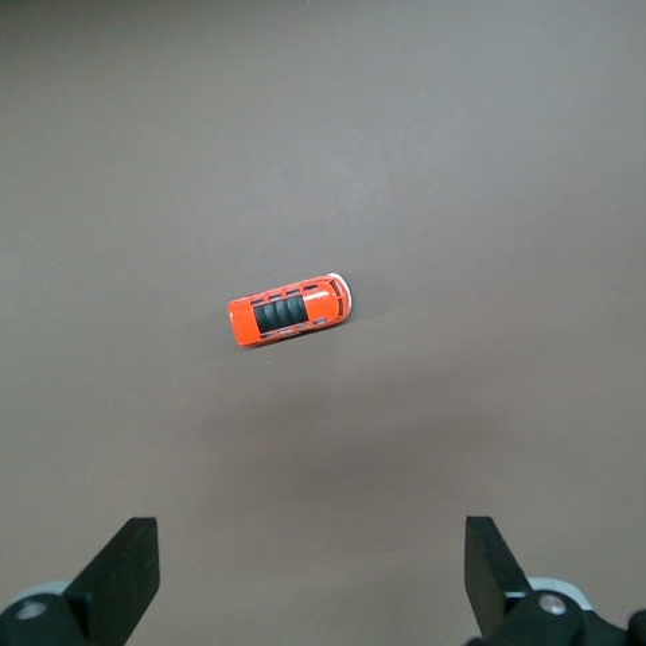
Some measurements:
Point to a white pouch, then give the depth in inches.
No white pouch in view
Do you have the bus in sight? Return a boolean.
True
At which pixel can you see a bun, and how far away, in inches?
No bun visible
